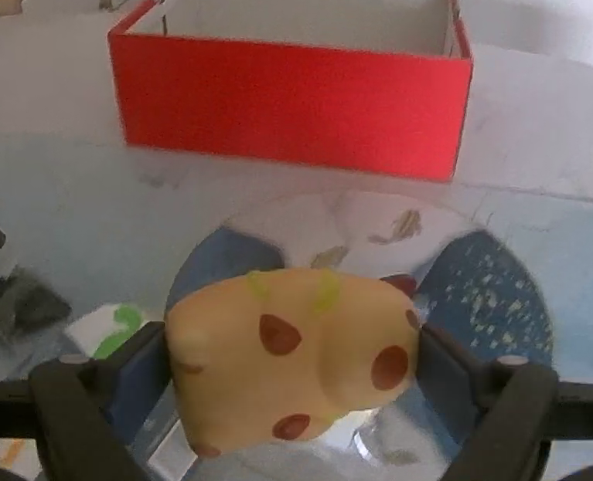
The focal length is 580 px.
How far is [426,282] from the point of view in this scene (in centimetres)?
36.7

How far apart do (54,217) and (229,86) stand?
0.167m

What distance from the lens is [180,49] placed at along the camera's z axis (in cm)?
40.3

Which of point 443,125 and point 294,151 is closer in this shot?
point 443,125

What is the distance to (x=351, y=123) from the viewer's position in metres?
0.423

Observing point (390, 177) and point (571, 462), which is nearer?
point (571, 462)

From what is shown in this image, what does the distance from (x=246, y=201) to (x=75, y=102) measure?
0.793ft

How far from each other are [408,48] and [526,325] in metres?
0.351

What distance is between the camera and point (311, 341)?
126 millimetres

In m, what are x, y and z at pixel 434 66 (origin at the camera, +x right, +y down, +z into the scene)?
(0.095, -0.120, 0.378)

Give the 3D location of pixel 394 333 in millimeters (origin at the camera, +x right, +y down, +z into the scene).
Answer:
(22, 21, 127)

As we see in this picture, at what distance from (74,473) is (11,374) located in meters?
0.287

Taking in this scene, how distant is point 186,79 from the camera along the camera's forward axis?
42.0 centimetres

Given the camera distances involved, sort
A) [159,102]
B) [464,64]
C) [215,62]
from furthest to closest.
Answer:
[159,102] → [215,62] → [464,64]

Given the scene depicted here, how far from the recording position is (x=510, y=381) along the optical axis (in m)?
0.089

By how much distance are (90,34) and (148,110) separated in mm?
300

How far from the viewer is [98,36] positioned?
0.659 m

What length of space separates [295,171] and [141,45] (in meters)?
0.156

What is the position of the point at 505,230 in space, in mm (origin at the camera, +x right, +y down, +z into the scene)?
(153, -6, 405)

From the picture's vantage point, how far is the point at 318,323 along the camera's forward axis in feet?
0.415

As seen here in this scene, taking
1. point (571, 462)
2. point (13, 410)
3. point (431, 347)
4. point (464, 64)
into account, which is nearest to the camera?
point (13, 410)

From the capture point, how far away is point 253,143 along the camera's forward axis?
45.4cm

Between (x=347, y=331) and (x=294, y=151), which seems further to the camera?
(x=294, y=151)
